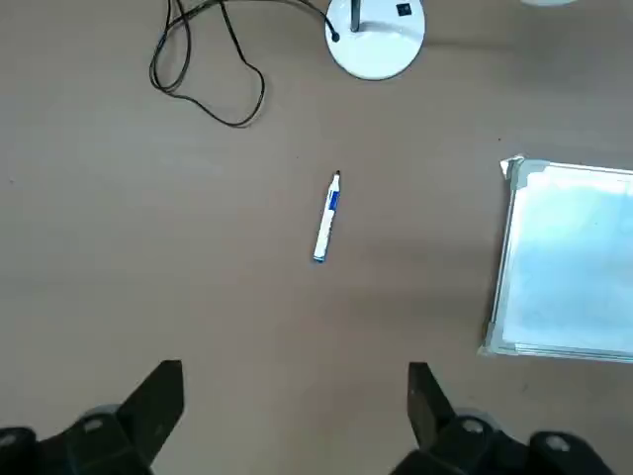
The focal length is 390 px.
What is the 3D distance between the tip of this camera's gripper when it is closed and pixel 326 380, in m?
0.469

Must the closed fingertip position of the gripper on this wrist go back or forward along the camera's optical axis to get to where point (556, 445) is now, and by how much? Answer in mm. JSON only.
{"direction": "back", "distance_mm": 69}

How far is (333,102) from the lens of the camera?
0.550 meters

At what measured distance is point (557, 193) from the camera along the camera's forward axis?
1.845 feet

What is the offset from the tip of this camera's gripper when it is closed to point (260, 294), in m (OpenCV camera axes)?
(-0.078, 0.027, 0.422)

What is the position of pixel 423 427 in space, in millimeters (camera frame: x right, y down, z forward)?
(32, 56, 116)

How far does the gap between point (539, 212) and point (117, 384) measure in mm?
692

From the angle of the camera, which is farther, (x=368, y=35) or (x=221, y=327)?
(x=221, y=327)

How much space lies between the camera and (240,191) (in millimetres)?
561

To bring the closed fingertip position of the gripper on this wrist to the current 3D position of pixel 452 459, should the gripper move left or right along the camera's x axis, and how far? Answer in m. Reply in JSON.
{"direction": "right", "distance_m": 0.036}

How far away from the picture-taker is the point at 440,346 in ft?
1.947

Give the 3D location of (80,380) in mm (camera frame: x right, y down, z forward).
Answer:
(-366, 212, 586)

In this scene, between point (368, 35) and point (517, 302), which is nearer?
point (368, 35)

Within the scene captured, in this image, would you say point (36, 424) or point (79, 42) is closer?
point (79, 42)

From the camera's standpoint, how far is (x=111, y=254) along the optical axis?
1.860ft

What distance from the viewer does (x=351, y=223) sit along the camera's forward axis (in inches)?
22.41

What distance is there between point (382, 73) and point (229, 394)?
0.528 metres

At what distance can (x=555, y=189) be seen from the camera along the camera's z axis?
0.561 metres

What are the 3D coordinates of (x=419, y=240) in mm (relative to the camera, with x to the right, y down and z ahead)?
(152, -3, 575)

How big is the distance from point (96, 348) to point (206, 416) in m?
0.197

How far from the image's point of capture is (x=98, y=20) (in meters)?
0.529

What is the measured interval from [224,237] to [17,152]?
0.319 m

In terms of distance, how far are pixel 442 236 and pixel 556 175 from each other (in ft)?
0.611

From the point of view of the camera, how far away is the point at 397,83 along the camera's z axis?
548 mm

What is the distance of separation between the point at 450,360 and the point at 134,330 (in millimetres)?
489
